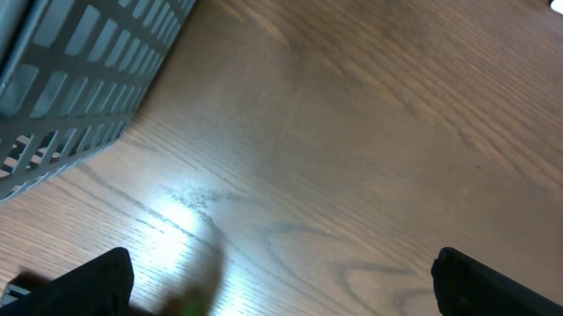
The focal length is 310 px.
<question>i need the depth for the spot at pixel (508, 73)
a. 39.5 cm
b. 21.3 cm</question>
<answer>a. 39.5 cm</answer>
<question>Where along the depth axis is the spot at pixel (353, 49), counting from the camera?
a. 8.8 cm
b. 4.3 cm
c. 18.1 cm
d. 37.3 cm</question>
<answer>d. 37.3 cm</answer>
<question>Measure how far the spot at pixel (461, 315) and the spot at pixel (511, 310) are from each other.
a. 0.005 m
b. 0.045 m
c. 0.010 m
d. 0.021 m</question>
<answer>d. 0.021 m</answer>
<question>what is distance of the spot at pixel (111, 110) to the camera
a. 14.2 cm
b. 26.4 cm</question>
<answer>b. 26.4 cm</answer>
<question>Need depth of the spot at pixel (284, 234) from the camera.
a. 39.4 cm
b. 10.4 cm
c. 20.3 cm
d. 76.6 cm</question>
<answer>a. 39.4 cm</answer>
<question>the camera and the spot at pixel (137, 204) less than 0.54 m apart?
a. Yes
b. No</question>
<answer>a. Yes</answer>
